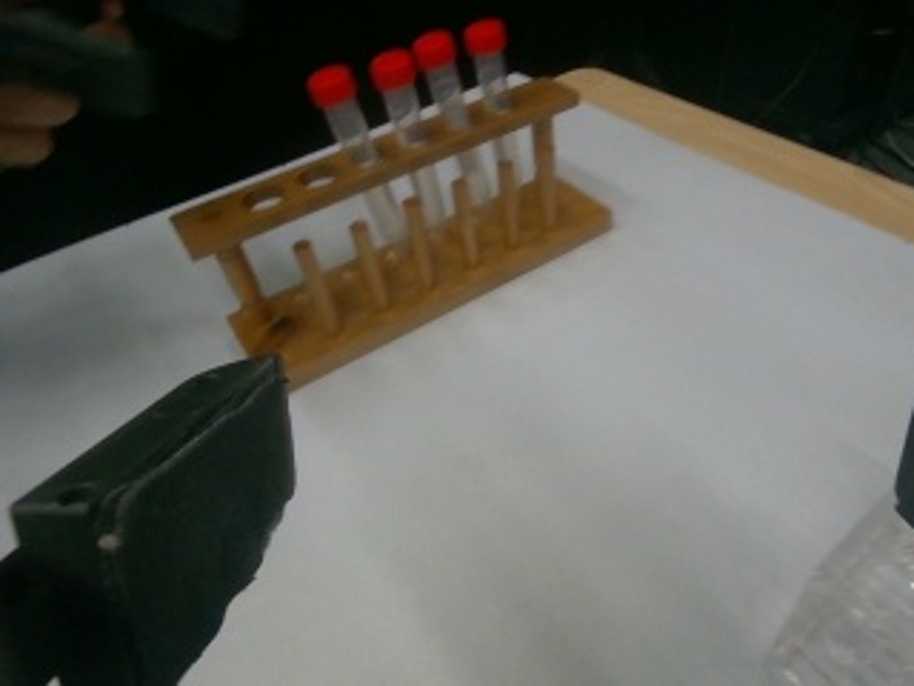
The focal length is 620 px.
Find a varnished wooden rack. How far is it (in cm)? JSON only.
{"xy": [361, 301], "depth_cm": 36.1}
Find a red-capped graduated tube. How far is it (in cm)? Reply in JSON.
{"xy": [332, 81], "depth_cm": 30.0}
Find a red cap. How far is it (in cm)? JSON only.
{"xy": [486, 30], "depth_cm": 33.8}
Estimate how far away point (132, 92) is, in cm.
21.8
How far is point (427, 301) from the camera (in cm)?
35.8
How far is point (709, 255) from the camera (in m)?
0.394
